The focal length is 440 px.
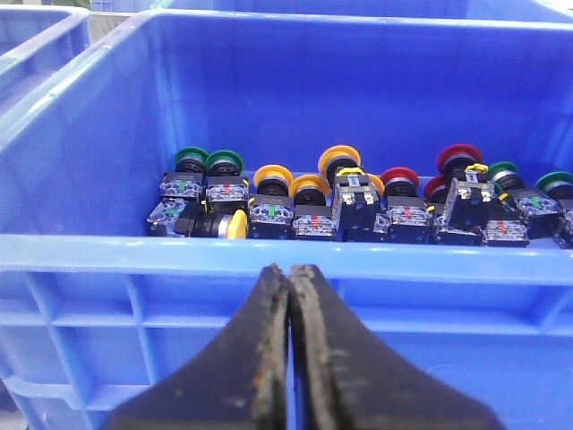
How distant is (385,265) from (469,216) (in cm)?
25.0

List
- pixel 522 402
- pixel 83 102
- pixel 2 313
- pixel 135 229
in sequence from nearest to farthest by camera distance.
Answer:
1. pixel 2 313
2. pixel 522 402
3. pixel 83 102
4. pixel 135 229

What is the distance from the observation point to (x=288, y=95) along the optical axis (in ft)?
1.35

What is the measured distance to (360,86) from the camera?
0.41 metres

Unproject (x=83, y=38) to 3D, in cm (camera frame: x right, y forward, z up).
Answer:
(-16.5, 36.1, 12.8)

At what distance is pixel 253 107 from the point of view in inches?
16.52

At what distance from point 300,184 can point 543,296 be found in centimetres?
26.3

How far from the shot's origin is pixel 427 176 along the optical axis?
0.46 meters

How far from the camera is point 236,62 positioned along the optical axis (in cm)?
39.5

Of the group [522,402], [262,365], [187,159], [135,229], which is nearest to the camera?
[262,365]

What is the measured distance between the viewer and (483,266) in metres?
0.14

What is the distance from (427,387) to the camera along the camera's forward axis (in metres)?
0.06

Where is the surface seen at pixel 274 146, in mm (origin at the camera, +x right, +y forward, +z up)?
(-13, 443, 51)

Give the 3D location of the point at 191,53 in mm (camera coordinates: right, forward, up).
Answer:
(-85, 391, 127)

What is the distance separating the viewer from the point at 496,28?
38.2 centimetres

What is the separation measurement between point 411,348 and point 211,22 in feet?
1.03

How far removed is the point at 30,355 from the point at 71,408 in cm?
3.7

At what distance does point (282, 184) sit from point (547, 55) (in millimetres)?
261

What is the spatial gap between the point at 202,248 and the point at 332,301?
58mm

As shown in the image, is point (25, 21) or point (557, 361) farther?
point (25, 21)

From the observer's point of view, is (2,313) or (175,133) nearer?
(2,313)

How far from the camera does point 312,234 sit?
34.5cm

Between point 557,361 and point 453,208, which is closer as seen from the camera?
point 557,361
